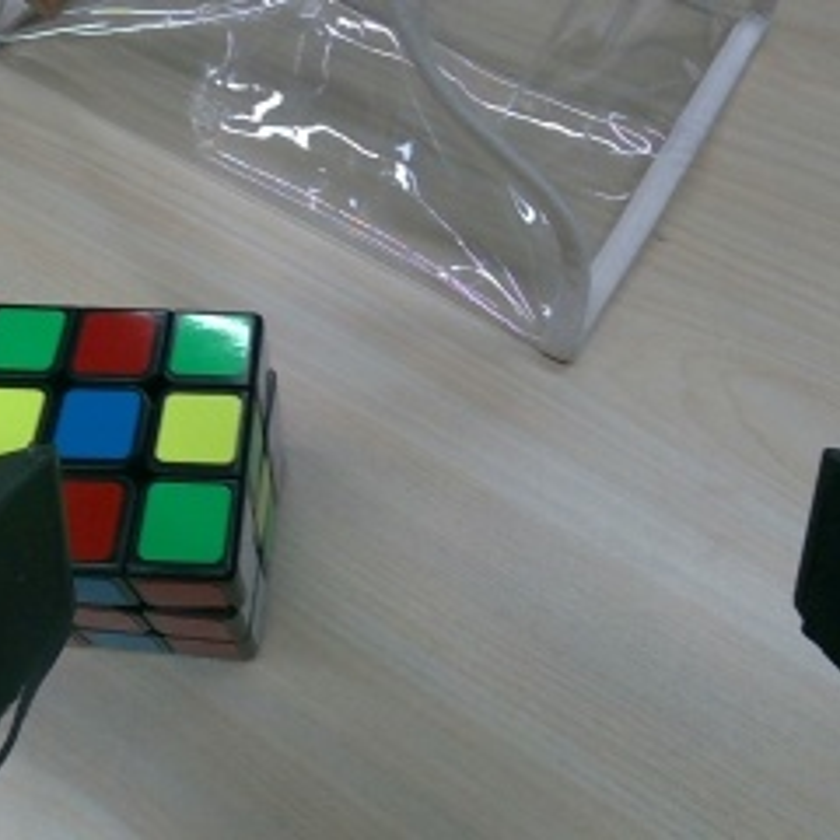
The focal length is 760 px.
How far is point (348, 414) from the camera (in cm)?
20.8
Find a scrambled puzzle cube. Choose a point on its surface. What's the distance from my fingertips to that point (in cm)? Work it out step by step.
Where the fingertips would meet: pixel (422, 463), depth ≈ 11.2 cm
Scrambled puzzle cube: pixel (134, 386), depth ≈ 14.4 cm
Ahead = object depth − fingertip depth = 14.4 − 11.2 = 3.2 cm
Right of the fingertips ≈ -5.2 cm
Down from the fingertips ≈ -1.3 cm
Total distance = √(ahead² + right² + down²) = √(3.2² + (-5.2)² + (-1.3)²) = 6.2 cm
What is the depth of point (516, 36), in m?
0.30
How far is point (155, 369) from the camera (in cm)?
14.6
